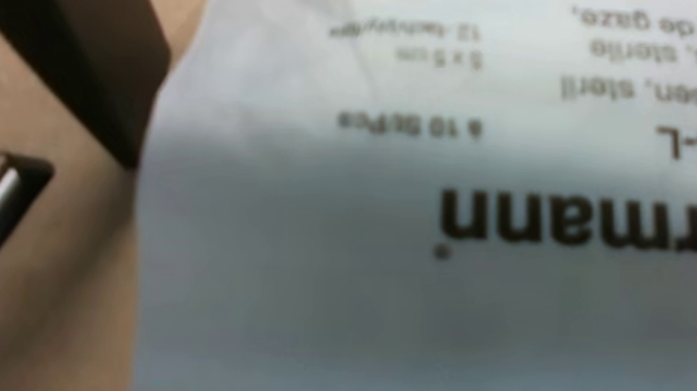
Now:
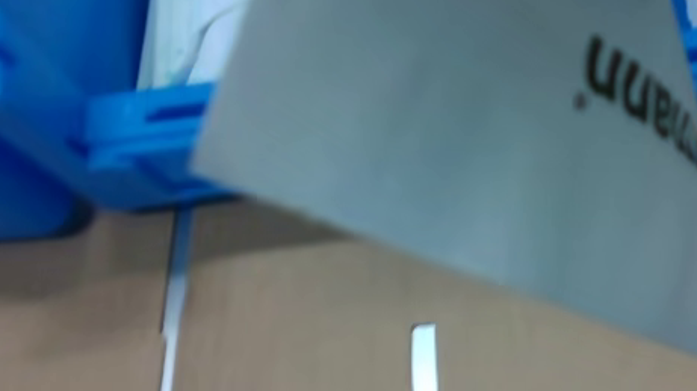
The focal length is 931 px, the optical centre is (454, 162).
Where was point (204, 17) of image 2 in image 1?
out of view
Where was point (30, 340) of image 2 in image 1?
out of view
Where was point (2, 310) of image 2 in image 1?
out of view
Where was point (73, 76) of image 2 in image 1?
out of view
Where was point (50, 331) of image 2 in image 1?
out of view
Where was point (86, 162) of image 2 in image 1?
out of view
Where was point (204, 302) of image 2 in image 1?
out of view
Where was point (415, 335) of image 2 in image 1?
out of view
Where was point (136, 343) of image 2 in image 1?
out of view
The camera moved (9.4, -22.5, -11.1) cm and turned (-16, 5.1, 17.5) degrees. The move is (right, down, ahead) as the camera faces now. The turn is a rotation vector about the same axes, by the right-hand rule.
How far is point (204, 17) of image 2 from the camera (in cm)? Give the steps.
Same point in image 1: out of view, so can't triangulate
Estimated depth ≈ 33.3 cm
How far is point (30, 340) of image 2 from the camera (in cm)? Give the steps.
Same point in image 1: out of view, so can't triangulate
Estimated depth ≈ 30.9 cm
